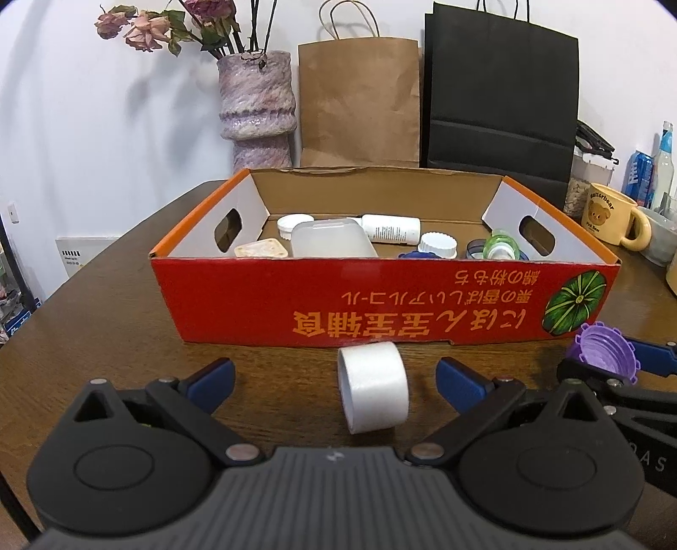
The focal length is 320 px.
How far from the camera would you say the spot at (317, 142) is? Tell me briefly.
Close to 51.5 centimetres.
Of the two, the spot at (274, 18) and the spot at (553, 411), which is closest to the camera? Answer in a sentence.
The spot at (553, 411) sits closer.
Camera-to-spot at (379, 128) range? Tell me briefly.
46.7 centimetres from the camera.
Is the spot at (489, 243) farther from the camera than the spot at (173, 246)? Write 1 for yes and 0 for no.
1
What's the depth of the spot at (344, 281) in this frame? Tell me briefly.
Depth: 17.3 centimetres.
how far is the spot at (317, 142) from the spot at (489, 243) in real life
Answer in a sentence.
It comes to 38.2 centimetres.
